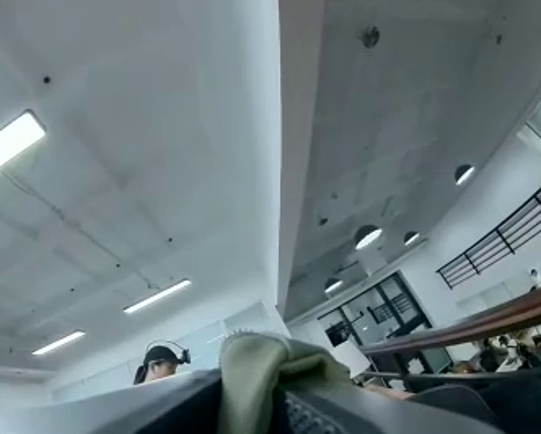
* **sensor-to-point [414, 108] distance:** 3.62 m
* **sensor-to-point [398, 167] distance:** 4.73 m
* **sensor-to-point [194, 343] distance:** 4.14 m
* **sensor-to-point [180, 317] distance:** 4.47 m
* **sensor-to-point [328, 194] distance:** 4.32 m
